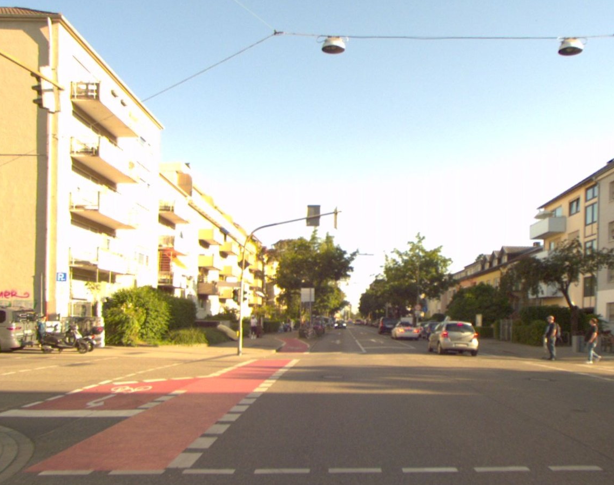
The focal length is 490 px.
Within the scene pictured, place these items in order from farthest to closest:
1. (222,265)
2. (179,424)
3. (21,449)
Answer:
(222,265), (179,424), (21,449)

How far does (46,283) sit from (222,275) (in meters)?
34.8

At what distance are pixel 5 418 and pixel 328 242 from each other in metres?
38.6

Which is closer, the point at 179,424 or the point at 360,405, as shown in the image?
the point at 179,424

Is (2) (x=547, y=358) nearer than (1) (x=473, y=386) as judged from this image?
No

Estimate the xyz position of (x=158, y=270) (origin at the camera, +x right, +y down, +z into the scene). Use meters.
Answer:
(-10.99, 2.29, 37.46)

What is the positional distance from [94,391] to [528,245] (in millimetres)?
56588

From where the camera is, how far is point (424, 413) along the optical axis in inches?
292

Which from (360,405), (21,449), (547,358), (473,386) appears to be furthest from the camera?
(547,358)

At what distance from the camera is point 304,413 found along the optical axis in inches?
306

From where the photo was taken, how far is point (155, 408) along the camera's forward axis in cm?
854

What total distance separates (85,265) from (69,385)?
50.1ft

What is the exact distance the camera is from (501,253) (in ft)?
194

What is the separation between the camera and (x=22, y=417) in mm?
7868

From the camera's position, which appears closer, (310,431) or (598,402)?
(310,431)

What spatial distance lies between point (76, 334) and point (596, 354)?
20.8 metres

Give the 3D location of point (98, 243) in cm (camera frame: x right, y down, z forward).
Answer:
(-1165, 25, 2867)

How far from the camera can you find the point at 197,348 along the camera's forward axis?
2439 centimetres

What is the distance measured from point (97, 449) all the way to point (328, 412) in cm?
346

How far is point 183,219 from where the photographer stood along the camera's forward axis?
41.3m

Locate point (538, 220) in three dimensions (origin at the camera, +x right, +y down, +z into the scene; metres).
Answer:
(20.49, -1.86, 43.56)

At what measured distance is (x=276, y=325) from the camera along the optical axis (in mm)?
49886

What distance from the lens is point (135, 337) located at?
23767mm
